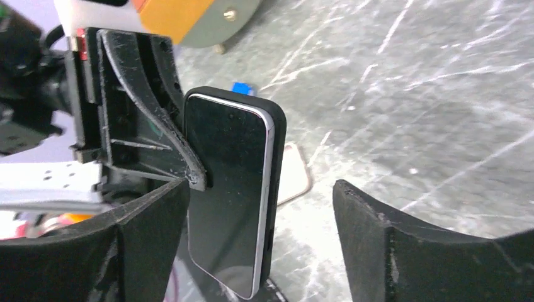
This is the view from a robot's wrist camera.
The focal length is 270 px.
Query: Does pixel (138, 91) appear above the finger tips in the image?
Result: yes
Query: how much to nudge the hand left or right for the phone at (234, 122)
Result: left 0.7 inches
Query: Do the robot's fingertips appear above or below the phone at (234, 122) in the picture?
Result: below
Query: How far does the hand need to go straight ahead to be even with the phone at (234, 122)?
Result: roughly 1.5 inches
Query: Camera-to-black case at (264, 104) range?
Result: roughly 6.2 inches
